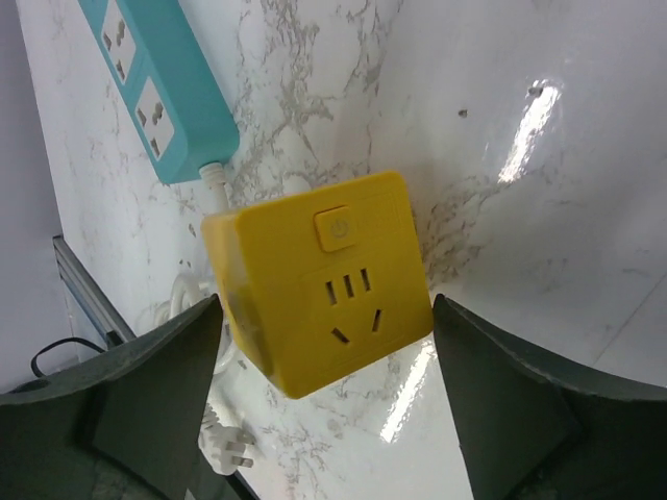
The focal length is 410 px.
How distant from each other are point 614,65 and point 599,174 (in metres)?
0.028

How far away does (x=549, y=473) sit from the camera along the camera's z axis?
0.072 metres

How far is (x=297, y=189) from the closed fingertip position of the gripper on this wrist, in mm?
74

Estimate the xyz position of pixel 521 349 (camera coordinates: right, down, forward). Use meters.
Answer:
(0.045, 0.023, 0.095)

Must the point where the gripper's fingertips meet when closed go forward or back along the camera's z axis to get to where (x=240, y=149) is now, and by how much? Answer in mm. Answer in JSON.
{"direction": "forward", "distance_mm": 75}

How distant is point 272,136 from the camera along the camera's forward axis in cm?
20.2

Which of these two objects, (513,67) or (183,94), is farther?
(183,94)

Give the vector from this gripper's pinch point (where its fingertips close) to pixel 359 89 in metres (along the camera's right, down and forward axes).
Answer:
(0.013, -0.084, 0.010)

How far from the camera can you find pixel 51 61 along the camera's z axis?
40.1 cm

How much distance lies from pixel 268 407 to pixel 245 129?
0.632ft

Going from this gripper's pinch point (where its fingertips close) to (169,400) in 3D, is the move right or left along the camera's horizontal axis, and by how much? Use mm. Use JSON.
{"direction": "left", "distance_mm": 39}

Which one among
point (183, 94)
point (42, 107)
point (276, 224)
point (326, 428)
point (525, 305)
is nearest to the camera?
point (276, 224)

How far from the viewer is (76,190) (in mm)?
468

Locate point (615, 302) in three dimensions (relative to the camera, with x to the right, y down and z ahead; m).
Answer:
(0.083, 0.015, 0.118)

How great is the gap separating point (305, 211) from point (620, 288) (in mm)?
93

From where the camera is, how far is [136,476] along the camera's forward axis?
3.34 inches

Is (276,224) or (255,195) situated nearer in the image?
(276,224)

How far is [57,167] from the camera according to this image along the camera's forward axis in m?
0.495

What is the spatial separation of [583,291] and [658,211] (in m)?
0.030

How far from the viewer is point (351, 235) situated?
121 mm

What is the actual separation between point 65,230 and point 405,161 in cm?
57.7

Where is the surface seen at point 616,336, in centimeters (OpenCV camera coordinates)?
(8.5, 2.6, 12.1)

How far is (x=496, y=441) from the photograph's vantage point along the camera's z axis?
0.309ft

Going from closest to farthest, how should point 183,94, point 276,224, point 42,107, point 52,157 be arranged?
1. point 276,224
2. point 183,94
3. point 42,107
4. point 52,157

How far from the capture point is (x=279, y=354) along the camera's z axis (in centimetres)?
11.6

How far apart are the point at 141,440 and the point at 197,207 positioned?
0.209 meters

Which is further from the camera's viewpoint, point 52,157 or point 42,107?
point 52,157
